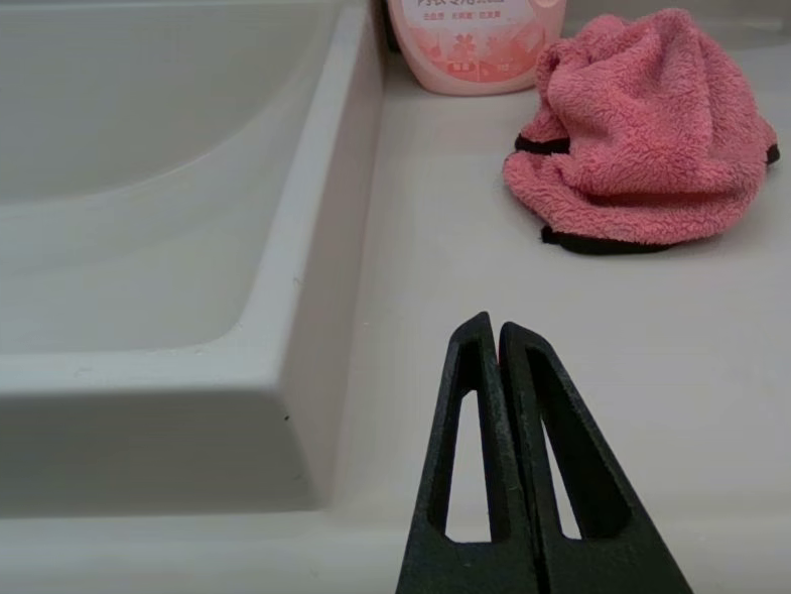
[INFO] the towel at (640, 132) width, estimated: 12.2 centimetres.
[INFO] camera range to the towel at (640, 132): 28.3 centimetres.
